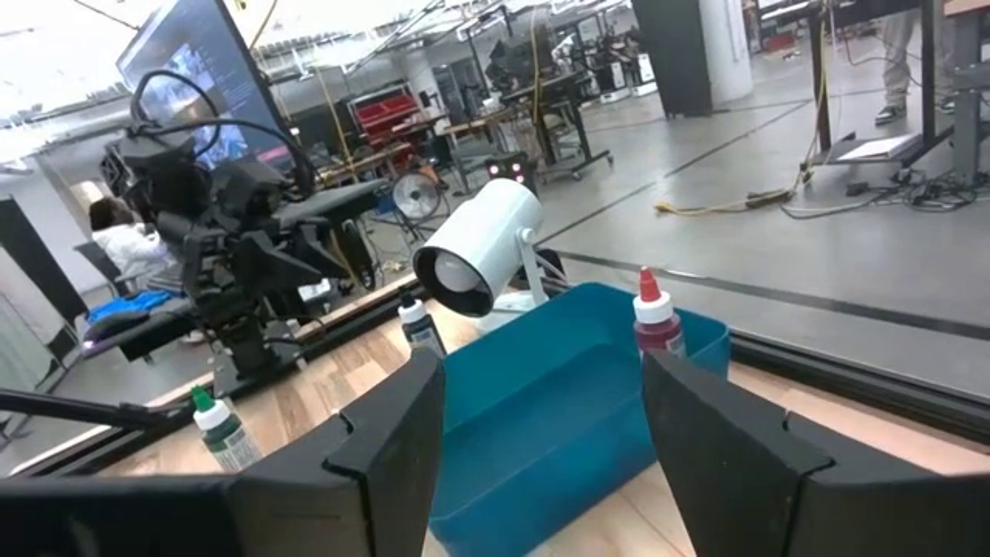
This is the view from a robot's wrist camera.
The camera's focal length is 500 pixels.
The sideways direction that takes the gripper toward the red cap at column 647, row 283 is right.
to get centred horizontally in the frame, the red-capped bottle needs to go left.
